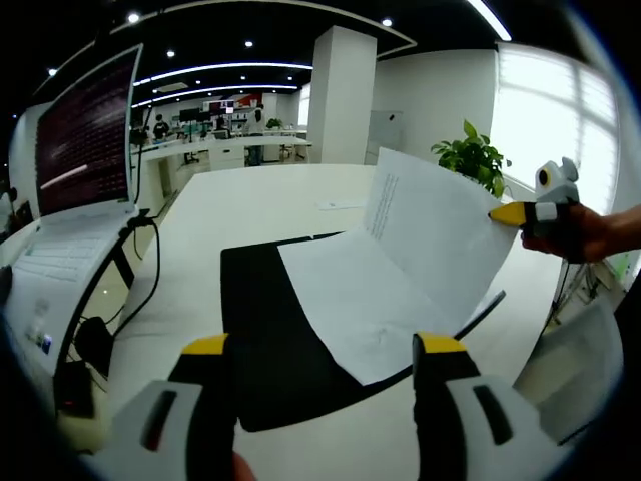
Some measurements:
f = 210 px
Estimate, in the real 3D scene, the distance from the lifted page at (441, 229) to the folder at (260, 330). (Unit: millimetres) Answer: 278 mm
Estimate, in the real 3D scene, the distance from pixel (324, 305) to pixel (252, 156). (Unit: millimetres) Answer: 4696 mm
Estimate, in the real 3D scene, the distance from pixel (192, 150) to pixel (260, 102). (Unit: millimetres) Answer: 5515 mm
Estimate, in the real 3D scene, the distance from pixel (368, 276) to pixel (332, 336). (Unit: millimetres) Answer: 131 mm
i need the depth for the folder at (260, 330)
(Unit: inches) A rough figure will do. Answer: 9 in
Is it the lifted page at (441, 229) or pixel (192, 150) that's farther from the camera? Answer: pixel (192, 150)
